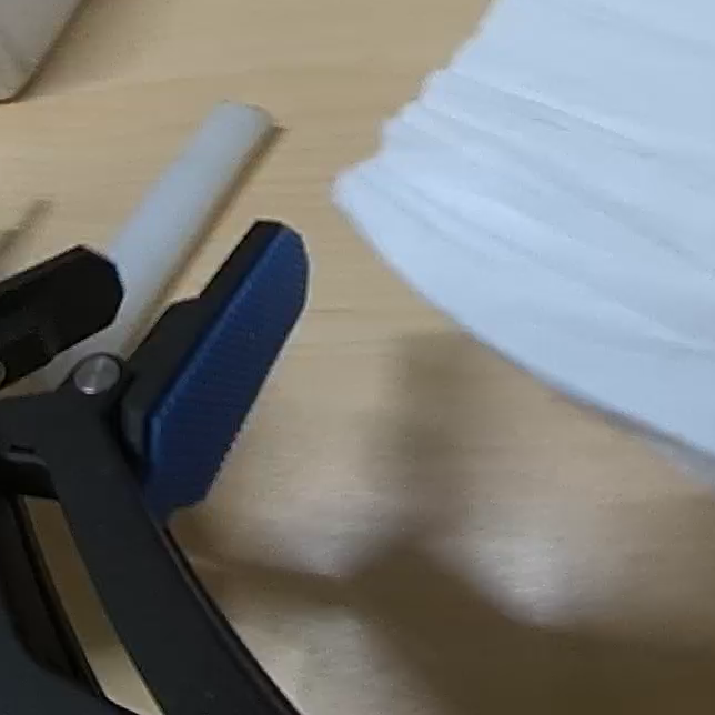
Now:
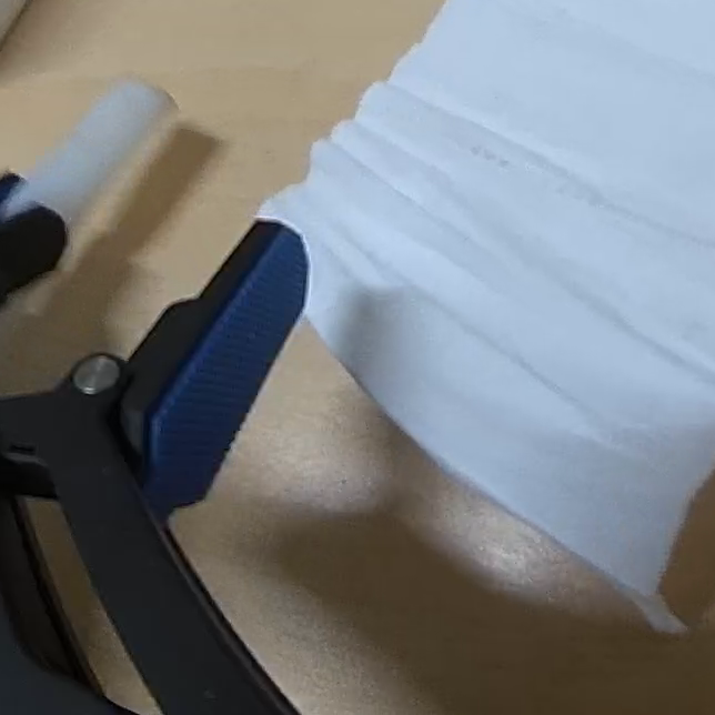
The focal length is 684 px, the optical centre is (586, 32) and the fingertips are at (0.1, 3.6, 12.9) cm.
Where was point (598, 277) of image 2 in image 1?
[655, 215]
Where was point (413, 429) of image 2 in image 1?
[503, 346]
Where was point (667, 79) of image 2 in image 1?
[699, 56]
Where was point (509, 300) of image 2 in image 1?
[578, 239]
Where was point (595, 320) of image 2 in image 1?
[655, 250]
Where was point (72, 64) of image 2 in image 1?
[124, 72]
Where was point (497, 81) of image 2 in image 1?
[549, 64]
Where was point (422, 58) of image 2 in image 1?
[478, 48]
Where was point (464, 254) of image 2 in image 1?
[534, 205]
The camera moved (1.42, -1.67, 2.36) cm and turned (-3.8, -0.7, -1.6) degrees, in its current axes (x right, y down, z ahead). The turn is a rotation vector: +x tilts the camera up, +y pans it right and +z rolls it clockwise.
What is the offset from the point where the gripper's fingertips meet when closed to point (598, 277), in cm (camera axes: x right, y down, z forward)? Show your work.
Match in image 1: (655, 215)
Lens distortion: small
Corrected for the turn = (655, 215) rotated by (3.8, 0.7, 1.6) degrees = (658, 169)
Parallax in y = 169 - 277 = -108 px
Pixels from centre = 169 - 32 = 137 px
Depth = (focal length * move down - pixels from centre * move ahead) / parallax = (684 * (-1.67) - 137 * 2.36) / (-108) = (-1142.28 - 323.32) / (-108) = -1465.6 / (-108) = 13.6 cm
Right of the camera ≈ 0.2 cm
Down from the camera ≈ 5.1 cm
Offset = (right, down, depth) - fingertips = (0.2, 5.1, 13.6) - (0.1, 3.6, 12.9) = (0.1, 1.5, 0.7) cm
If I closed now, would that point be between the fingertips? maybe
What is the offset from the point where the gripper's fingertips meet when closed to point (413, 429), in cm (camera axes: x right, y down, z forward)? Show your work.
Match in image 1: (503, 346)
Lens distortion: too large to triangulate
Depth ≈ 10.9 cm
Right of the camera ≈ -3.2 cm
Down from the camera ≈ 7.4 cm
Offset = (right, down, depth) - fingertips = (-3.2, 7.4, 10.9) - (0.1, 3.6, 12.9) = (-3.3, 3.8, -2.0) cm
If I closed now, would that point be between the fingertips? no
